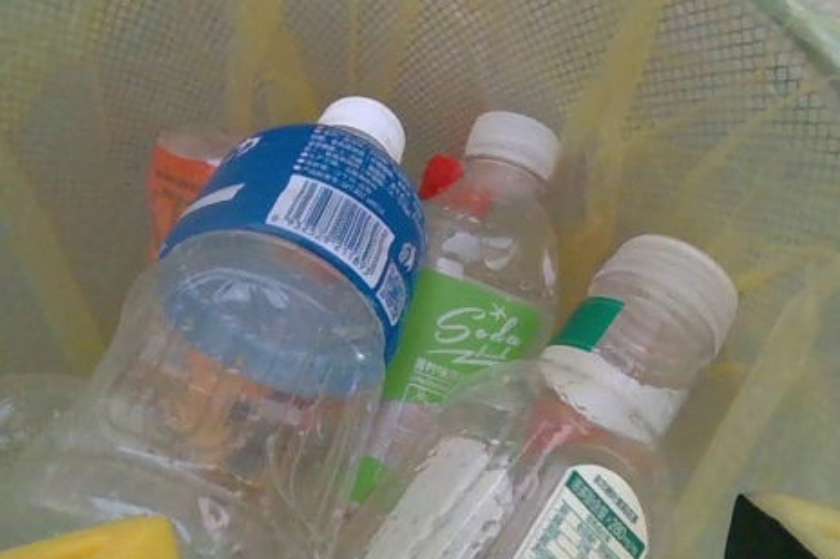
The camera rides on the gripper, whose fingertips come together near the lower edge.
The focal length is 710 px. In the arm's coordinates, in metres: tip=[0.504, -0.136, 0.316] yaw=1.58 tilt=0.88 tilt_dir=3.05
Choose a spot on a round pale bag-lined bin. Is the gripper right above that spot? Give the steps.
Round pale bag-lined bin: at (811, 105)
Spot straight below the gripper: (418, 554)
Gap right in the image ~ 0.088 m
Gap up in the image ~ 0.094 m
Image right, in the arm's axes = (cos(yaw), sin(yaw)) = (cos(1.58), sin(1.58)) = (-0.009, 1.000)
Image up, in the arm's axes = (-sin(yaw), cos(yaw)) = (-1.000, -0.009)
Move = gap right * image right + gap up * image up = 0.088 * (-0.009, 1.000) + 0.094 * (-1.000, -0.009) = (-0.095, 0.087) m
Goal = tip + move = (0.504, -0.136) + (-0.095, 0.087) = (0.409, -0.049) m
Distance to move = sqrt((-0.095)**2 + 0.087**2) = 0.129 m
Lined up (within 0.02 m)? 0.129 >= 0.02, so no
